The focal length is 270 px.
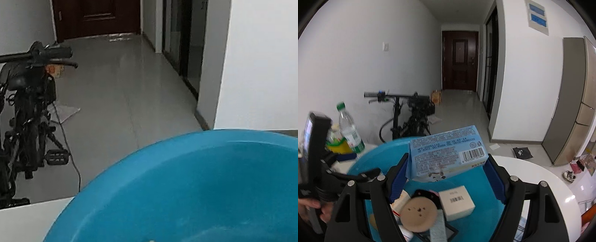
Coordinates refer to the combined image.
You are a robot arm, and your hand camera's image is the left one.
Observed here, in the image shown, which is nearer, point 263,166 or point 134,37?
point 263,166

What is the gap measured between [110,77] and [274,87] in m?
1.475

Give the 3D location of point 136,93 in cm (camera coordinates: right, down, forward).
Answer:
(-9.7, -22.3, 218.1)

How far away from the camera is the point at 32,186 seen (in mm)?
1270

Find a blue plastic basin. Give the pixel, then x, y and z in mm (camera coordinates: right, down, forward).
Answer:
[124,206], at (-18, 63, 192)

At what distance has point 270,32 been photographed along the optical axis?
1.311 metres

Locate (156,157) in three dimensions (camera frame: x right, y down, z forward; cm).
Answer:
(0.6, 2.9, 22.0)

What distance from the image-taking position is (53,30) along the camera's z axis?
3.460 meters

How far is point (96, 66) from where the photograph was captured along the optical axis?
2.725m

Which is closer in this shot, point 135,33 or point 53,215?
point 53,215

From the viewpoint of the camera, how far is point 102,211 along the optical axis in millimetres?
175

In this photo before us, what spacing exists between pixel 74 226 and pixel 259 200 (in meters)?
0.187

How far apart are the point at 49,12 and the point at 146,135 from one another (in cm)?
257.8

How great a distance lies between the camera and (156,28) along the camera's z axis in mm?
3048

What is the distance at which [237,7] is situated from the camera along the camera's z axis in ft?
4.030

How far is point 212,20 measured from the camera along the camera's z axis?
1.469 m

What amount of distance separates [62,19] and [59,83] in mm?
1728

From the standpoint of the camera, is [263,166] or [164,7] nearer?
[263,166]

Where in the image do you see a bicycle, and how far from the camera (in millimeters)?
(19, 118), 1001 millimeters
